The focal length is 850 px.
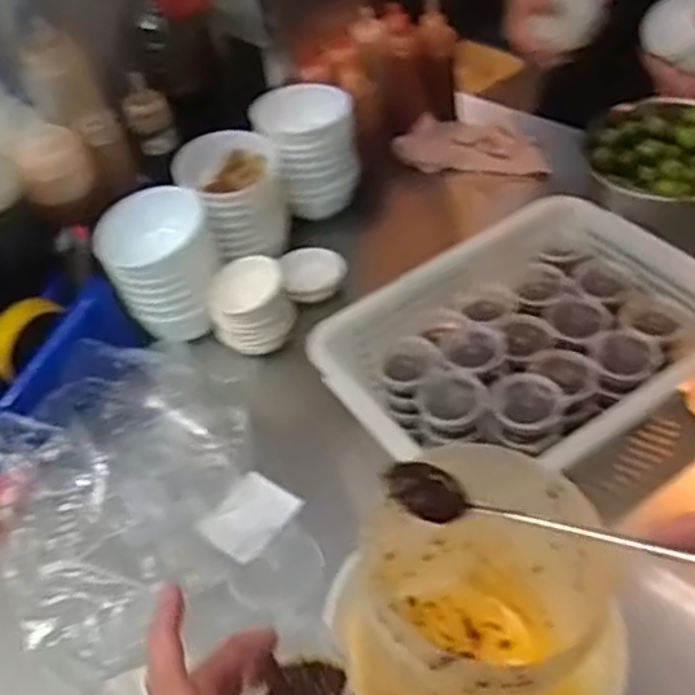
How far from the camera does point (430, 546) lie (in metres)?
0.618

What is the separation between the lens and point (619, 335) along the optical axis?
2.356ft

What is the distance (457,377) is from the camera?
2.266ft

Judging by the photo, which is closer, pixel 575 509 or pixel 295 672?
pixel 295 672

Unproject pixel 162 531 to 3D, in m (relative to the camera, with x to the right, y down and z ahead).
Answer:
(-0.152, 0.150, 0.707)

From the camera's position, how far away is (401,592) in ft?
2.101

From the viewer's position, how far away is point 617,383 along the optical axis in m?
0.698

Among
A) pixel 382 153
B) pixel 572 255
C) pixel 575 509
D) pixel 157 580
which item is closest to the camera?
pixel 575 509

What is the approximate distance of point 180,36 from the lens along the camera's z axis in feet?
3.091

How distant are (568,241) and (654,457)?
217mm

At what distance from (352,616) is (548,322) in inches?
12.01

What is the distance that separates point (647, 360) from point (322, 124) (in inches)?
16.29

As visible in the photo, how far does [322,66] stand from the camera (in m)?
0.979

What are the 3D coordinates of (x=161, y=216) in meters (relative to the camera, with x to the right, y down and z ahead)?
(-0.186, -0.131, 0.834)

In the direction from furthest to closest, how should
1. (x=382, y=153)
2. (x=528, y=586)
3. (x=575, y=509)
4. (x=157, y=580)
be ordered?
1. (x=382, y=153)
2. (x=157, y=580)
3. (x=528, y=586)
4. (x=575, y=509)

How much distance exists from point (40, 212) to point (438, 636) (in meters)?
0.535

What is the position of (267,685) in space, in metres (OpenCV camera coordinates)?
(-0.039, 0.160, 0.420)

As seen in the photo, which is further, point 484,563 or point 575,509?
point 484,563

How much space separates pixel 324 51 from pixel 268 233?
0.773ft

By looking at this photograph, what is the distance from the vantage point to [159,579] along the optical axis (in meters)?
0.686

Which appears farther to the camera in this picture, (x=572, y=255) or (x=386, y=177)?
(x=386, y=177)

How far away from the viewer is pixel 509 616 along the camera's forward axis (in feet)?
2.042

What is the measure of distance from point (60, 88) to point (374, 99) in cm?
35.5
